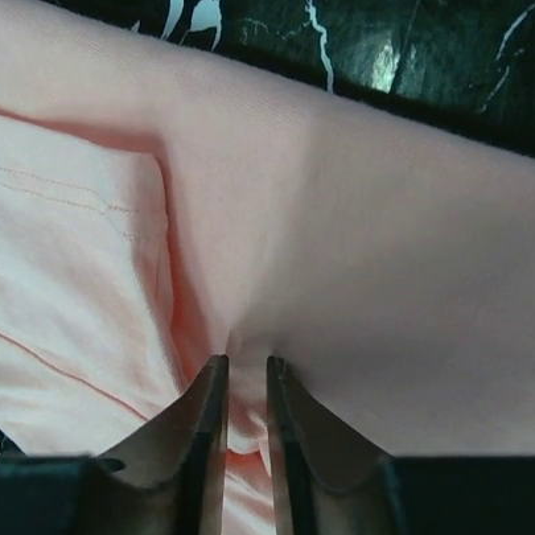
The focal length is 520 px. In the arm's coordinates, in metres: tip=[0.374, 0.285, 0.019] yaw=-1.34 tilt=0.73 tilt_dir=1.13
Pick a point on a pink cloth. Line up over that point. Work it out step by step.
Pink cloth: at (112, 208)
Where the gripper would land: (249, 365)
Offset right in the image ~ -0.039 m
Offset up in the image ~ 0.043 m
Image right, in the arm's axes = (cos(yaw), sin(yaw)) = (cos(-1.34), sin(-1.34)) = (0.229, -0.973)
Image up, in the arm's axes = (-sin(yaw), cos(yaw)) = (0.973, 0.229)
Move = offset right * image right + offset up * image up = -0.039 * (0.229, -0.973) + 0.043 * (0.973, 0.229) = (0.033, 0.048) m
New position = tip + move = (0.374, 0.285) + (0.033, 0.048) = (0.407, 0.333) m
Length of the move = sqrt(0.033**2 + 0.048**2) = 0.058 m
Lined up already (within 0.02 m)? 0.058 >= 0.02, so no
